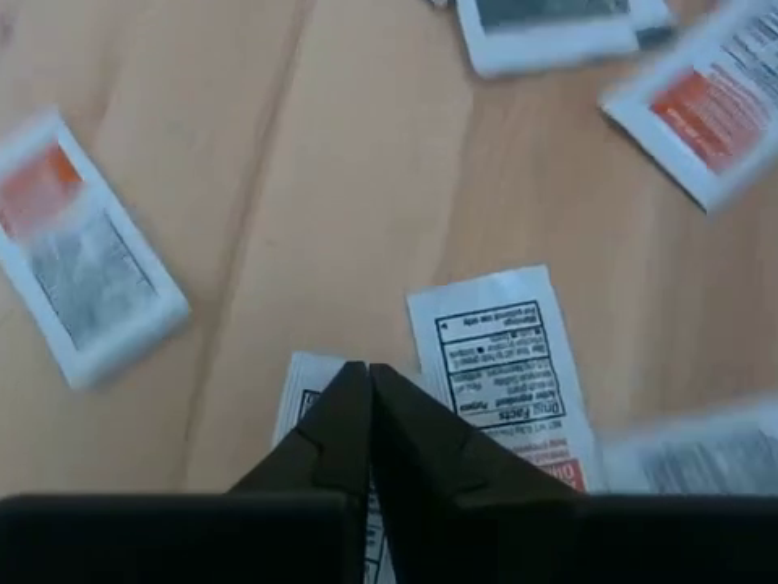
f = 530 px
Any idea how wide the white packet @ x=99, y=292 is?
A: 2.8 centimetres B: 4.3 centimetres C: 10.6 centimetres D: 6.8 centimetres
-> A
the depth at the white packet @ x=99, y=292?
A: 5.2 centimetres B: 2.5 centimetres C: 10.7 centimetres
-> C
